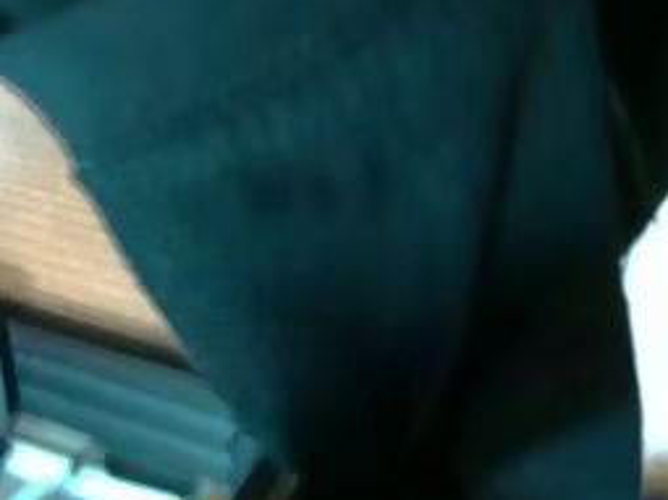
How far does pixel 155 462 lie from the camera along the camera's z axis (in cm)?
44.6

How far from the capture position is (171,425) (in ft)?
1.406

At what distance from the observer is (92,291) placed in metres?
0.429

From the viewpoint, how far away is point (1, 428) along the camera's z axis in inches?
18.58

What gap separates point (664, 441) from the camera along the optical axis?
1.107 feet

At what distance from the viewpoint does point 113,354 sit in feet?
1.398

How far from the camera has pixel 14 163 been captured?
0.411 m

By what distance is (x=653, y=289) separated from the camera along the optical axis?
1.019 feet

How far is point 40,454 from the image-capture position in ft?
1.578
